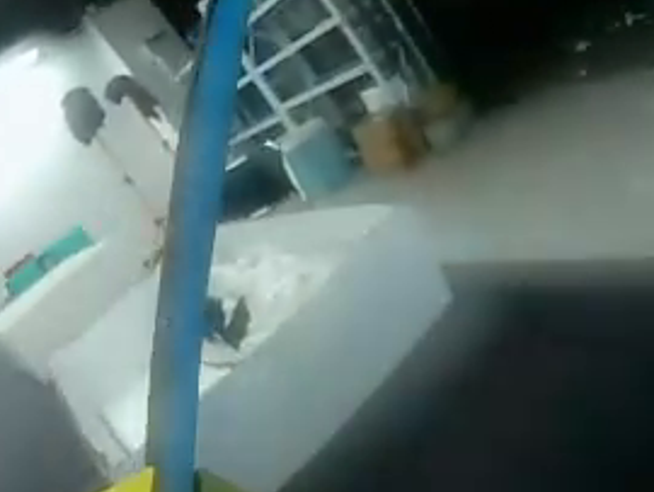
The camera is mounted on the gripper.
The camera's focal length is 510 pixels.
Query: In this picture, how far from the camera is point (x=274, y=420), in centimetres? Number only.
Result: 32.4
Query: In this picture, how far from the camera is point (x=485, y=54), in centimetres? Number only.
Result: 389.7
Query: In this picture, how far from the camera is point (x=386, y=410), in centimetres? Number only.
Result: 34.9
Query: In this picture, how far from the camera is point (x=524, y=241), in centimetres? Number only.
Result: 188.2
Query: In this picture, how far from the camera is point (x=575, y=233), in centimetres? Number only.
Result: 172.4
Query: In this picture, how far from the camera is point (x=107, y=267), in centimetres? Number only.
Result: 96.2
